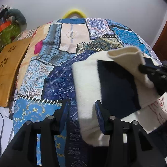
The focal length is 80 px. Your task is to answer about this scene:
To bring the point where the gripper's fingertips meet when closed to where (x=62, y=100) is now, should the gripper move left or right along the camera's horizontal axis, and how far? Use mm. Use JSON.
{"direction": "left", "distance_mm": 45}

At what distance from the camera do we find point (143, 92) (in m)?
0.151

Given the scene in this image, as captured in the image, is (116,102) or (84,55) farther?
(84,55)

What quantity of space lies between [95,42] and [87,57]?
16.8 cm

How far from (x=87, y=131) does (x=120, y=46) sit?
341 mm

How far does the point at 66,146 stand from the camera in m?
0.116

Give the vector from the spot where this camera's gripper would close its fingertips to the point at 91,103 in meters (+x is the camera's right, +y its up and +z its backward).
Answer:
(0.018, -0.002, -0.008)

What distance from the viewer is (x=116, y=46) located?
30.7cm

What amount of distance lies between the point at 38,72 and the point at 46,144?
0.222 metres

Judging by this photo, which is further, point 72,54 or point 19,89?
point 72,54

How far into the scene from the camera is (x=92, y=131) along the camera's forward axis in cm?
11.0

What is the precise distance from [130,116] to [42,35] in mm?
532

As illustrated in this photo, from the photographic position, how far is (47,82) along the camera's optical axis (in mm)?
208

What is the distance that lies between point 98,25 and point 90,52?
34.6 cm

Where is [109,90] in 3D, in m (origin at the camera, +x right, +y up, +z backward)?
(0.052, -0.015, -0.154)

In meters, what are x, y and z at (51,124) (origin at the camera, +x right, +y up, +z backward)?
(-0.032, -0.042, -0.067)

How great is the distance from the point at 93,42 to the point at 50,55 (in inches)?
8.42

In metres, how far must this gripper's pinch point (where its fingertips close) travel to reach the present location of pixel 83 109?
0.011

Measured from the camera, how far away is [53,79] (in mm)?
214

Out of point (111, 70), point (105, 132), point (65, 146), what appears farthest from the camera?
point (111, 70)

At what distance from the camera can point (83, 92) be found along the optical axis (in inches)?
5.81

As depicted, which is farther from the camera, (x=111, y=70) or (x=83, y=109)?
(x=111, y=70)

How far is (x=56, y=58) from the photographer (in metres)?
0.294

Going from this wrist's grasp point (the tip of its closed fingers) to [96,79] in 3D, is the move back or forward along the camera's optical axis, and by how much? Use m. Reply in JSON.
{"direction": "forward", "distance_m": 0.035}

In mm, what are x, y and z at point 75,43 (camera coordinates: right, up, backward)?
(-42, 215, -384)

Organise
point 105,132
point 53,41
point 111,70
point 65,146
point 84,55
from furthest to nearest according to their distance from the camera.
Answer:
point 53,41
point 84,55
point 111,70
point 65,146
point 105,132

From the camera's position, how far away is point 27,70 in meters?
0.211
